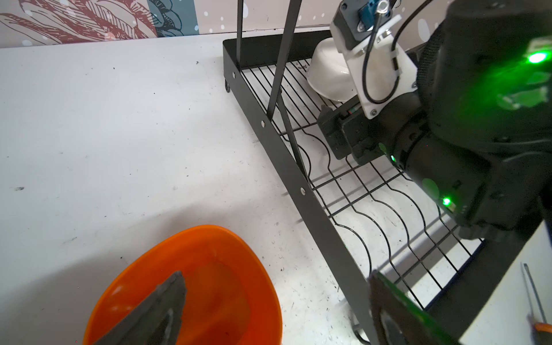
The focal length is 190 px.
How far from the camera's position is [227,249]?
18.1 centimetres

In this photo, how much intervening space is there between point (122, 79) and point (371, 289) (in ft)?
1.361

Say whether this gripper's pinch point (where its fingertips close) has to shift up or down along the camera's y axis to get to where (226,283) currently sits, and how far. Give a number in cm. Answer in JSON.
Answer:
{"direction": "down", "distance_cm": 6.2}

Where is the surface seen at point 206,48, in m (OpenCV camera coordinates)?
(-0.139, -0.228, 0.395)

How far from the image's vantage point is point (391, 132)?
6.74 inches

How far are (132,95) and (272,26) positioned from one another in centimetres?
38.5

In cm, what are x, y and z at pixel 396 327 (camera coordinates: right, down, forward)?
(4.5, 5.6, 7.3)

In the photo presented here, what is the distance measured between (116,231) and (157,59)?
0.950 feet

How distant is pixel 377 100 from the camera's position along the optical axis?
17.6cm

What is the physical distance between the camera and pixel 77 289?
0.591 feet

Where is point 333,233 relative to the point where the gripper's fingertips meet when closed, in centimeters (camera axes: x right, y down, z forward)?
(5.8, 0.9, 9.5)

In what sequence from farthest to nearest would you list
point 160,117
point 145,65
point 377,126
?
point 145,65 → point 160,117 → point 377,126

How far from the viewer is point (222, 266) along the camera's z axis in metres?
0.210

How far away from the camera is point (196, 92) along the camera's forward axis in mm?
330

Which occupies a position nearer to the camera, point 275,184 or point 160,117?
point 275,184

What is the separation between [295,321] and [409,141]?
19.3cm

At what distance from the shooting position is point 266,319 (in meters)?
0.158

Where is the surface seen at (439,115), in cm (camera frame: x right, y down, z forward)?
(9.7, -2.9, 11.5)

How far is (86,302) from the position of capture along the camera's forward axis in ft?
0.581

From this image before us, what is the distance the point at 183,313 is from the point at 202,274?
33 mm

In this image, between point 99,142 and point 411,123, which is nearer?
point 411,123

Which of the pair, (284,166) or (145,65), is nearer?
(284,166)

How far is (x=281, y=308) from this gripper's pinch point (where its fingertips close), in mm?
138

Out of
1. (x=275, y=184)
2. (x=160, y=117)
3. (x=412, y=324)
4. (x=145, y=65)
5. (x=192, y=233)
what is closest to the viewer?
(x=412, y=324)

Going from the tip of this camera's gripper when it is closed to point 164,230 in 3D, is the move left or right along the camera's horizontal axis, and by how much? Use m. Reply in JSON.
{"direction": "left", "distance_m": 0.123}

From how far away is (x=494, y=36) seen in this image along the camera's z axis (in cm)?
7.9

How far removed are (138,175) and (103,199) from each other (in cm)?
4.1
